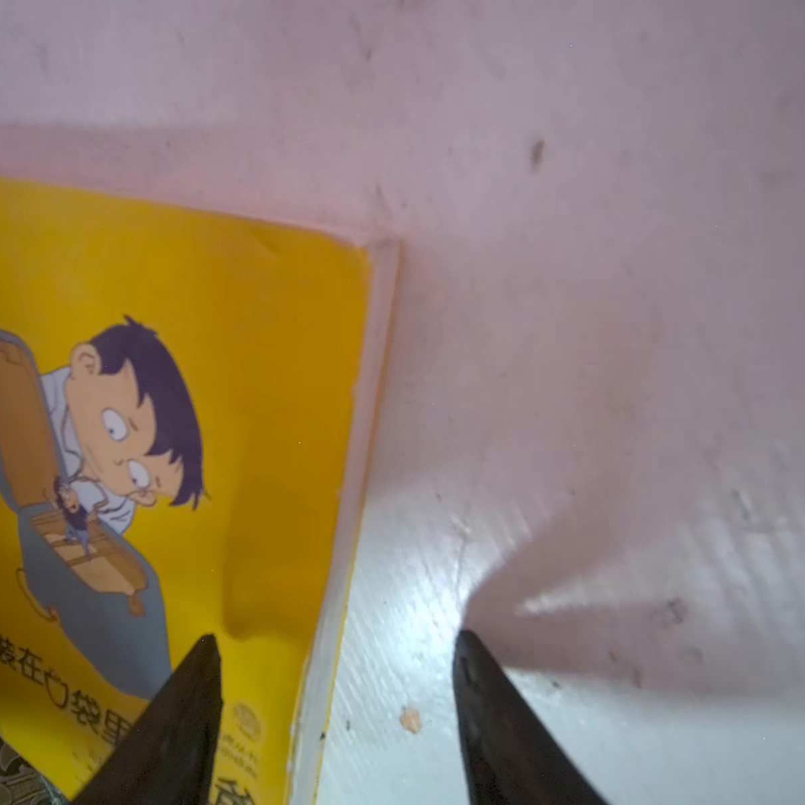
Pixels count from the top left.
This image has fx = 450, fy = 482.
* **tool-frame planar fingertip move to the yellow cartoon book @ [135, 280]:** left: 1.8 inches; up: 2.6 inches
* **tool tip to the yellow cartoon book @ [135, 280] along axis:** 1.3 inches
